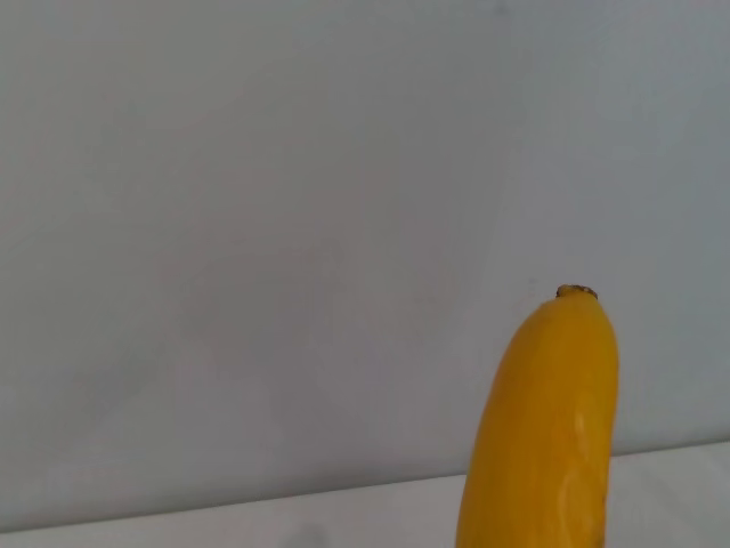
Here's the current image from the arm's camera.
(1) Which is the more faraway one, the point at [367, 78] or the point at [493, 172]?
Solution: point at [493, 172]
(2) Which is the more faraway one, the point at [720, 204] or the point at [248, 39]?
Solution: point at [720, 204]
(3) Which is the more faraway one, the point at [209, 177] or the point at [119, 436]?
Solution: point at [119, 436]
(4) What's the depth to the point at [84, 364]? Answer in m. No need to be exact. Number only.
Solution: 0.33
